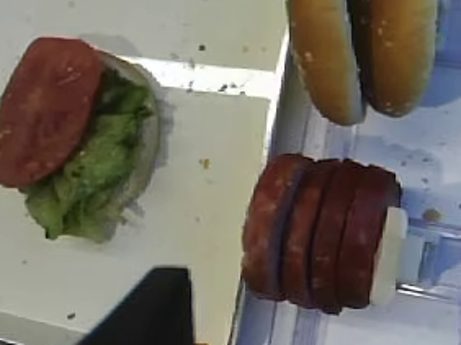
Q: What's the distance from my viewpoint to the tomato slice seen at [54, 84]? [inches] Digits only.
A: 16.1
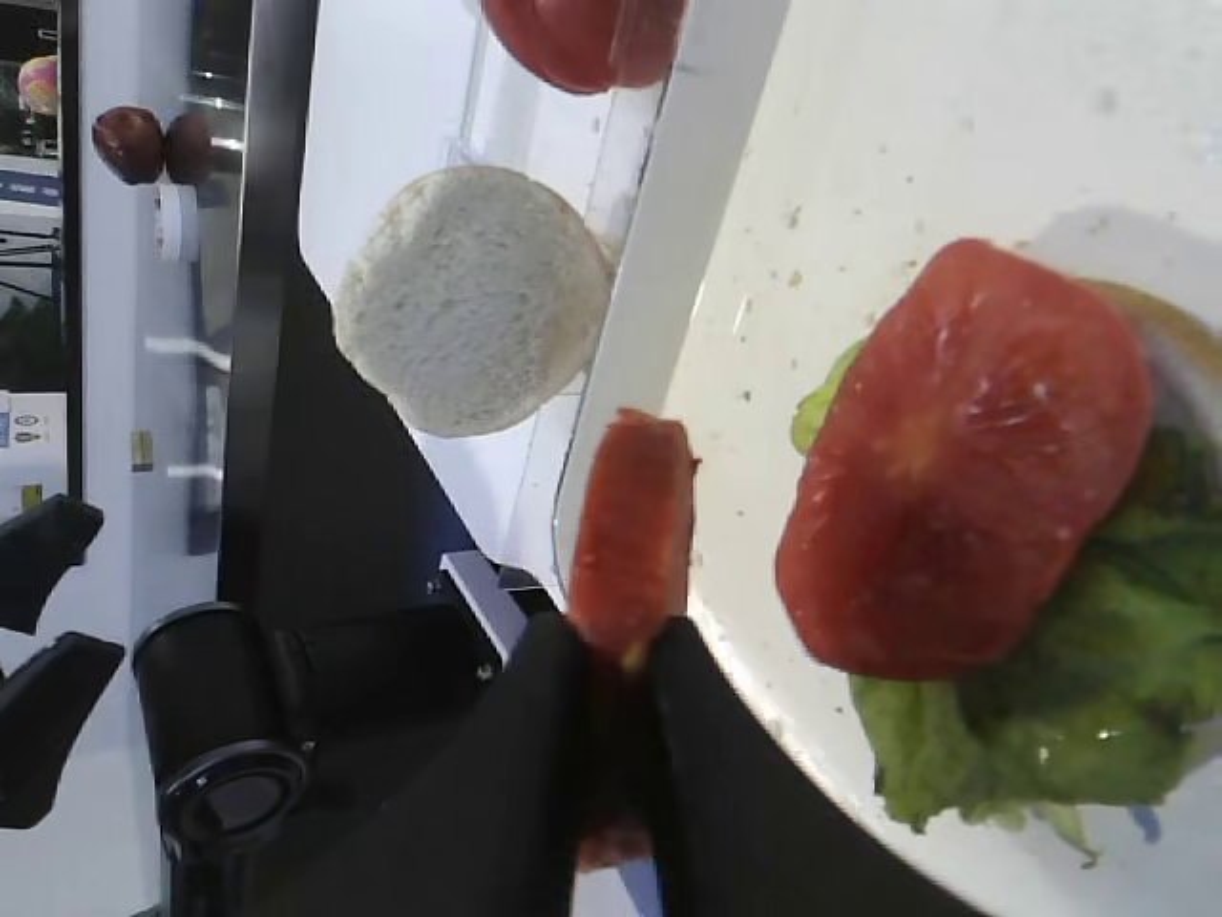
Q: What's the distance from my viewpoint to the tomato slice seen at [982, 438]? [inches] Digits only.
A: 6.1
